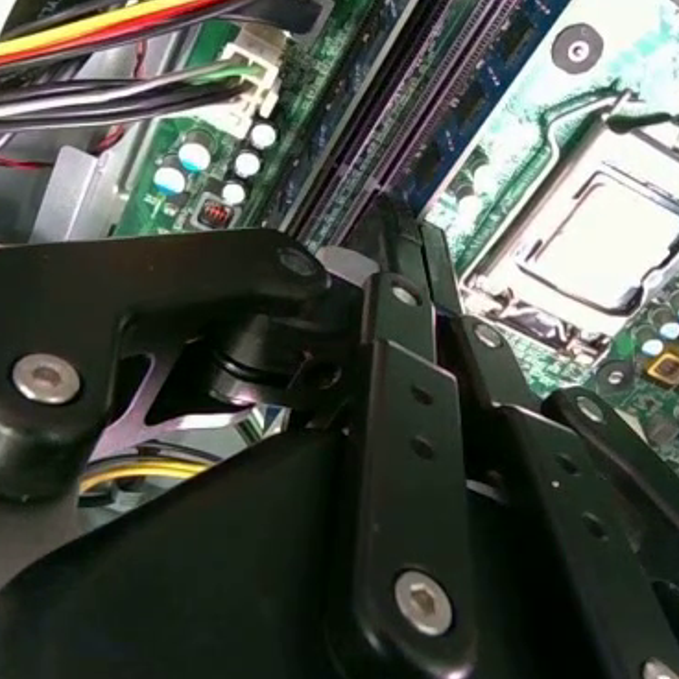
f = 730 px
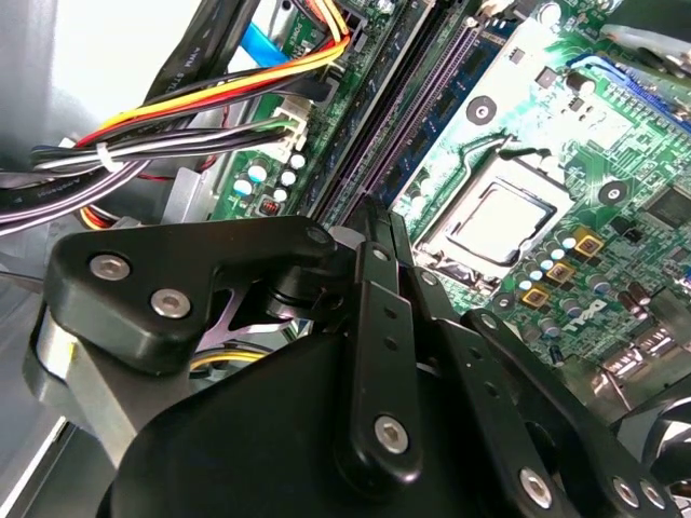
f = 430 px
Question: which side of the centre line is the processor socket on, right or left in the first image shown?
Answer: right

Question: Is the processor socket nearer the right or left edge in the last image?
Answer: right

